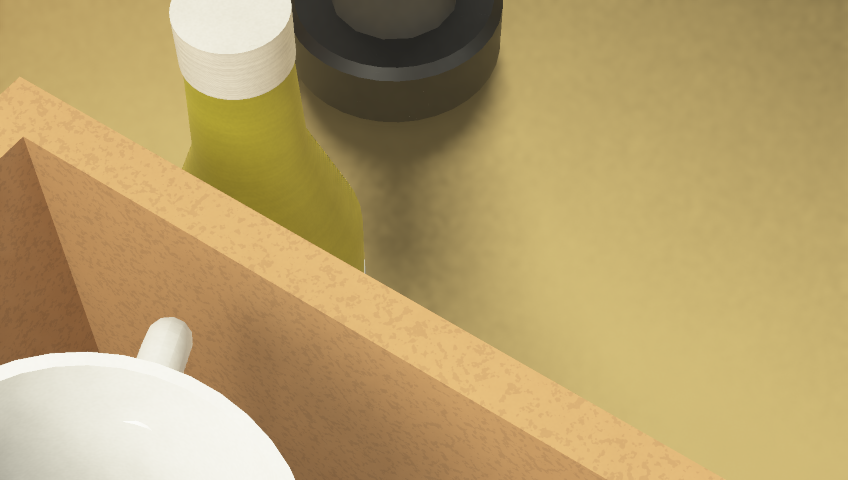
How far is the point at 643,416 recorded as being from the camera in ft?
1.81

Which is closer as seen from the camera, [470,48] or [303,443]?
[303,443]

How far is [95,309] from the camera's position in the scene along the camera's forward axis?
40.6cm

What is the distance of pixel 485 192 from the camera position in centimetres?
61.2

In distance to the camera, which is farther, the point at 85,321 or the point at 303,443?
the point at 85,321

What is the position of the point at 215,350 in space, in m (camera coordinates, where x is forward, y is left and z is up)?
(0.375, 0.054, -0.029)

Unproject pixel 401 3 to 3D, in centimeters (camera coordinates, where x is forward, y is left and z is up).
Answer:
(59.6, 0.9, 9.7)

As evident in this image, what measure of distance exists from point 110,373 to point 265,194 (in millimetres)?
129

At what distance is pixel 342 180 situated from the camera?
0.43 meters

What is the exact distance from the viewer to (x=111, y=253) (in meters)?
0.37

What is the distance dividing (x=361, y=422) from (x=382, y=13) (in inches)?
11.20

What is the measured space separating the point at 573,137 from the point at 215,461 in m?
0.38

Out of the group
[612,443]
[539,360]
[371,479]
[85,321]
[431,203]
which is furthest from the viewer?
[431,203]

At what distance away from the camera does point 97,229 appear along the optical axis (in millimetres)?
362

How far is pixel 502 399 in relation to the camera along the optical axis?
308 mm

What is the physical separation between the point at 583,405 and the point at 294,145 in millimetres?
122

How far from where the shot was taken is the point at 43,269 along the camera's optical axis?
0.38 meters

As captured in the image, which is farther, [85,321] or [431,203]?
[431,203]

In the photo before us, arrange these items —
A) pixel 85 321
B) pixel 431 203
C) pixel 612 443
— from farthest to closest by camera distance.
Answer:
pixel 431 203, pixel 85 321, pixel 612 443

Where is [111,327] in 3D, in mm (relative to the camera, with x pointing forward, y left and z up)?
(409, 88, -25)

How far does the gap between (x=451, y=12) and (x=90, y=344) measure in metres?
0.26

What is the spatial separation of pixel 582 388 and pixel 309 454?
0.19 meters

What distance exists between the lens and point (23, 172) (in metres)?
0.35
